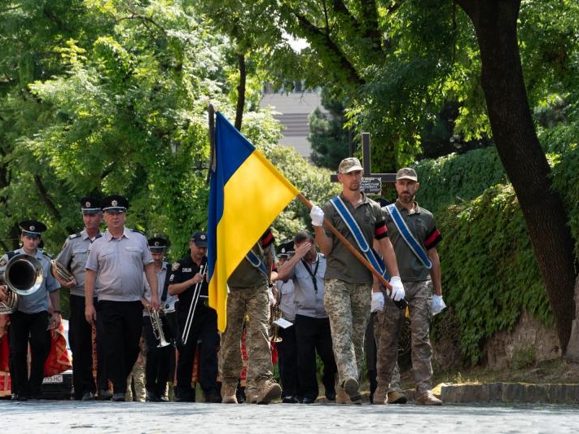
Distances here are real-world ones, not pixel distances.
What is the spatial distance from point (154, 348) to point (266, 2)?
22.4 feet

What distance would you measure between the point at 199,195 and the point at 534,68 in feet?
44.3

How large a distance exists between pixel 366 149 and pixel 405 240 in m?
5.71

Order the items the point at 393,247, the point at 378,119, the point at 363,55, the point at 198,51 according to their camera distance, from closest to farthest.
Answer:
the point at 393,247 → the point at 378,119 → the point at 363,55 → the point at 198,51

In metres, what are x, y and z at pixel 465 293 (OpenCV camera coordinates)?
(2.29, 1.00, 17.93)

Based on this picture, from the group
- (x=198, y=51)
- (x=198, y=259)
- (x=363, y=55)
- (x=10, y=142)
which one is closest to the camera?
(x=198, y=259)

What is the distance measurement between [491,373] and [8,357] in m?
5.76

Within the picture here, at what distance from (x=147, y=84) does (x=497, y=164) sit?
10.5 m

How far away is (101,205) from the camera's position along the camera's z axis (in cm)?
1384

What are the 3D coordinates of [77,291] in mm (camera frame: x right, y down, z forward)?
(-2197, 777, 14259)

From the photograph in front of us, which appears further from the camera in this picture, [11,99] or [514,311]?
[11,99]

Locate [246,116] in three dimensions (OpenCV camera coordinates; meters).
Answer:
(-1.04, -2.44, 33.22)

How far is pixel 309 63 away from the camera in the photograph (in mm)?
23658

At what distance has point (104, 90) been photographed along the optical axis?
98.2ft

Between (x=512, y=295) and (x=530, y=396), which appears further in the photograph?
(x=512, y=295)

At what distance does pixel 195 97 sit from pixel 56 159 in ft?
11.4

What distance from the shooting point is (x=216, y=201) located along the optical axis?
40.5 ft

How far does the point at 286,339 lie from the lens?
1625 centimetres

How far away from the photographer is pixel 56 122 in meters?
32.3

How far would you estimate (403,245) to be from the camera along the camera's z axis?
1236cm

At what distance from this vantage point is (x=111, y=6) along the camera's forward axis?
30409 mm

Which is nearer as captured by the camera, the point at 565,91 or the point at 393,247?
the point at 393,247

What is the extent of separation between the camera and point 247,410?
31.3 ft
